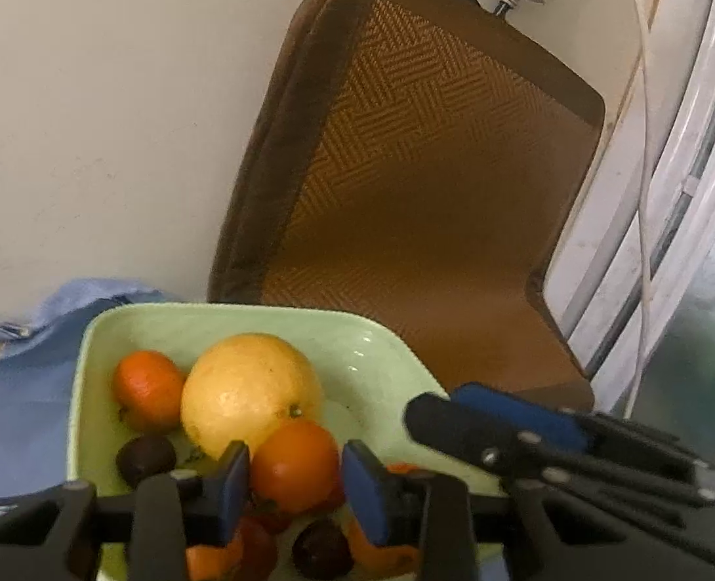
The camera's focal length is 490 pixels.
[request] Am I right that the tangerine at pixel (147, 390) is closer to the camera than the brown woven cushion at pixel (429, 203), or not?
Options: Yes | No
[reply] Yes
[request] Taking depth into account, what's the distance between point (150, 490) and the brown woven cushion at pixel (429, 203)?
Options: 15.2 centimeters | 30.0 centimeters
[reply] 30.0 centimeters
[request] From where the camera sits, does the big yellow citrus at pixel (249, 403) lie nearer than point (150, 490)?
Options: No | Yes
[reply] No
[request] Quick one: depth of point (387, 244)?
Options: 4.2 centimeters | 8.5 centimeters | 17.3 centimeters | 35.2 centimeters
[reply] 35.2 centimeters
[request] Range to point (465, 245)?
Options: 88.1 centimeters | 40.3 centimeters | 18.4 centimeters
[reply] 40.3 centimeters
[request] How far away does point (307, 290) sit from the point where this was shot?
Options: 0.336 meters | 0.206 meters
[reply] 0.336 meters
